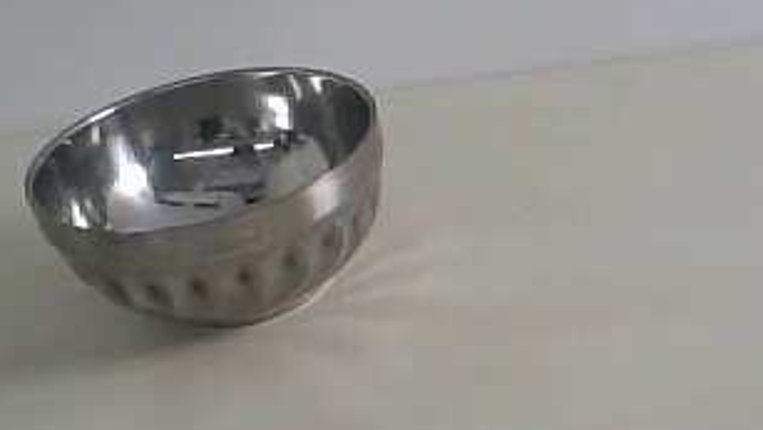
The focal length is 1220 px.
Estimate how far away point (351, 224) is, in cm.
46.4
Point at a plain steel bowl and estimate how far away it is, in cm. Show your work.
Location: (185, 244)
Opposite edges: (52, 242), (382, 160)
Apparent span = √((382 − 52)² + (242 − 160)²) = 340 px
Physical span ≈ 12.1 cm
Depth = focal length × physical span / apparent span = 1220 × 12.1 / 340 = 43.4 cm
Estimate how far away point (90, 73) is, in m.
0.67
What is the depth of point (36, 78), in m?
0.67
